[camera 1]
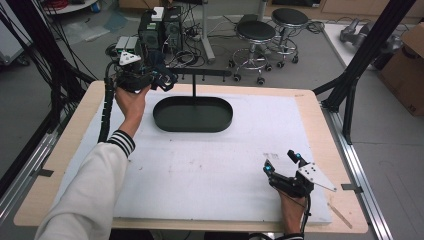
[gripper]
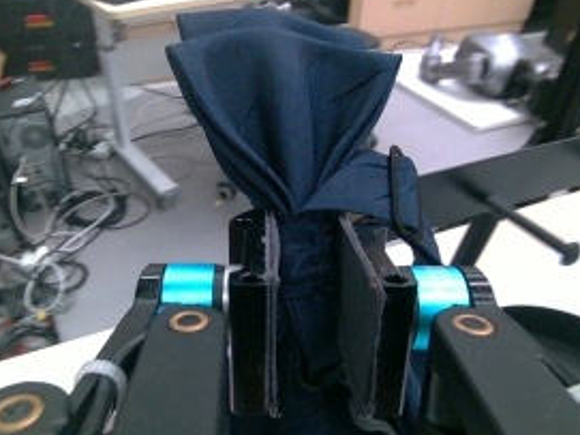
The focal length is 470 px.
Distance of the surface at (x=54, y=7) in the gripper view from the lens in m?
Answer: approximately 2.25 meters
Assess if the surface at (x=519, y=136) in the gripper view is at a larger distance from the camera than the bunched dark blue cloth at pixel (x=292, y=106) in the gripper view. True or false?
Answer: true
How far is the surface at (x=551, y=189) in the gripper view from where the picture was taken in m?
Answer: approximately 0.19 meters
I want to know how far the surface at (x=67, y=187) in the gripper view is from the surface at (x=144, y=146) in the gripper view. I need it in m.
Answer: approximately 0.48 meters
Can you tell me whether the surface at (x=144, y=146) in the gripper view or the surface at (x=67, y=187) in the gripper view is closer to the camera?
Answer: the surface at (x=67, y=187) in the gripper view
